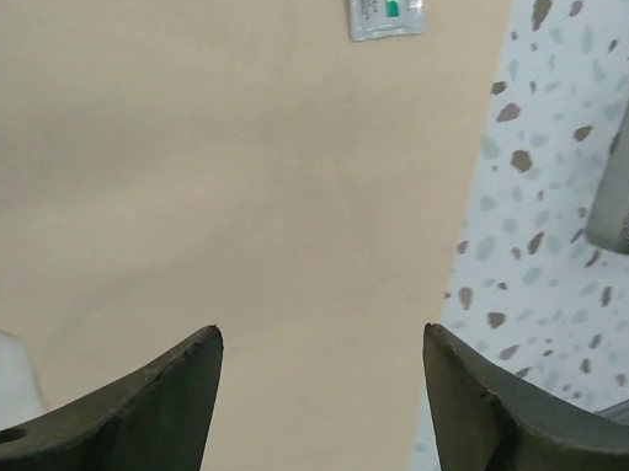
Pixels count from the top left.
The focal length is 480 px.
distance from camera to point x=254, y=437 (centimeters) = 32
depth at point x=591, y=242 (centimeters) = 39
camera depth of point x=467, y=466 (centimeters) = 10
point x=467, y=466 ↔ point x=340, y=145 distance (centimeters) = 22
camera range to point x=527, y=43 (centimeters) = 32
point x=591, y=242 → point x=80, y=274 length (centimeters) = 38
